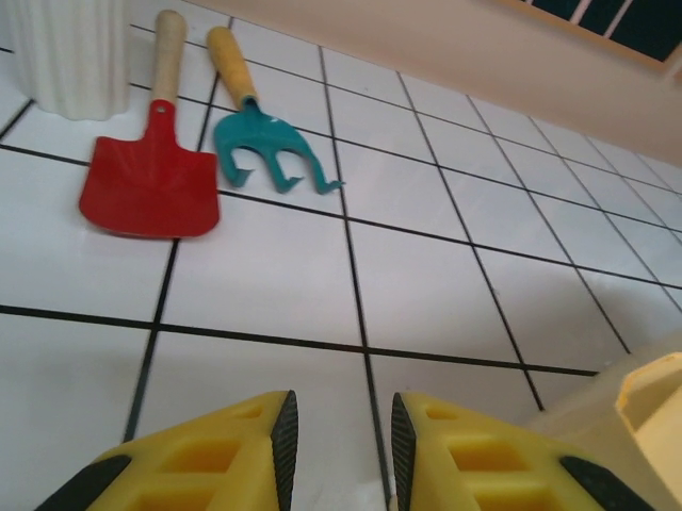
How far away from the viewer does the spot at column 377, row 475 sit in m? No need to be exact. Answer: 0.17
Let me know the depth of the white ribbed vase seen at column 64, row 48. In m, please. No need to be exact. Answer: 0.23
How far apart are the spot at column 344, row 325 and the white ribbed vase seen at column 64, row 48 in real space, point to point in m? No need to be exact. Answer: 0.21
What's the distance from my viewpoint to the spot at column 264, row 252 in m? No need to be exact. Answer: 0.23
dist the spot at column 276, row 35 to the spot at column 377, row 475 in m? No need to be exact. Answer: 0.45
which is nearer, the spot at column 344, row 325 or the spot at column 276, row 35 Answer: spot at column 344, row 325
